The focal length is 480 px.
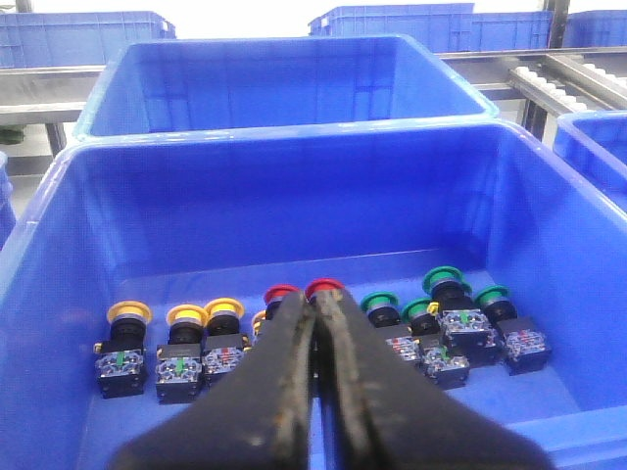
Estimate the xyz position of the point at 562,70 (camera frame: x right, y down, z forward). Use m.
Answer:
(0.558, -0.325, 1.094)

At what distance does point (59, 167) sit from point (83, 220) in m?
0.050

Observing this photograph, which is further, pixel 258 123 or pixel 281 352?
pixel 258 123

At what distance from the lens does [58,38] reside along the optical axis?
3.986 ft

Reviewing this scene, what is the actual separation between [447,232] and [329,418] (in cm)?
47.7

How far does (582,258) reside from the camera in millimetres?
380

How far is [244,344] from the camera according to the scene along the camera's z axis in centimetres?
42.3

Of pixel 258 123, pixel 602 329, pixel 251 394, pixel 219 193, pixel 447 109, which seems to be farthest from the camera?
pixel 258 123

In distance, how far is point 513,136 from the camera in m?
0.461

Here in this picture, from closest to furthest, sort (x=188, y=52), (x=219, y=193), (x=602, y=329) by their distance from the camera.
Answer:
1. (x=602, y=329)
2. (x=219, y=193)
3. (x=188, y=52)

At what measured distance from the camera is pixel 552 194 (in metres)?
0.410

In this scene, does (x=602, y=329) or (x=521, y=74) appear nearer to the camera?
(x=602, y=329)

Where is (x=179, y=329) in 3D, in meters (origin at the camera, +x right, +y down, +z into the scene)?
(-0.116, 0.099, 0.419)

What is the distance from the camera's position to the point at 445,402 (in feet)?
0.213

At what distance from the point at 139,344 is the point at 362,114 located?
1.611 ft

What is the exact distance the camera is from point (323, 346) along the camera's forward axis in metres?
0.102

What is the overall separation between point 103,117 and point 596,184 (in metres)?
0.479

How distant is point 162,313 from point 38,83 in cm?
70.2

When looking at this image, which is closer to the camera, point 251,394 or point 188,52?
point 251,394

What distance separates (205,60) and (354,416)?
68.1 centimetres

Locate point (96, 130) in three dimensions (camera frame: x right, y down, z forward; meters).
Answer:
(-0.212, -0.082, 0.474)

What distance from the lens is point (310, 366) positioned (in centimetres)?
9.9

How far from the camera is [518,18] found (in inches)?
61.36
